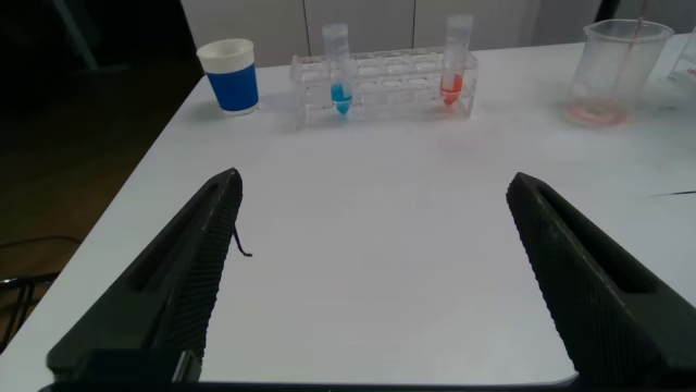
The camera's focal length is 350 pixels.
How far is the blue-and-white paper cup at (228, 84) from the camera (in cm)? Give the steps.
Physical size ≈ 10.7 cm
Opposite edges: (224, 40), (232, 114)
Size in the image = √((232 - 224)² + (114 - 40)²) = 74 px
Depth = focal length × physical size / size in the image = 350 × 10.7 / 74 = 50.6 cm
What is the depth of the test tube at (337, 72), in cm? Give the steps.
Physical size ≈ 11.0 cm
Opposite edges: (334, 24), (341, 113)
Size in the image = √((341 - 334)² + (113 - 24)²) = 89 px
Depth = focal length × physical size / size in the image = 350 × 11.0 / 89 = 43.3 cm
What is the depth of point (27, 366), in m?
0.256
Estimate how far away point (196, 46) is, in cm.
122.6
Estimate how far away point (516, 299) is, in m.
0.267
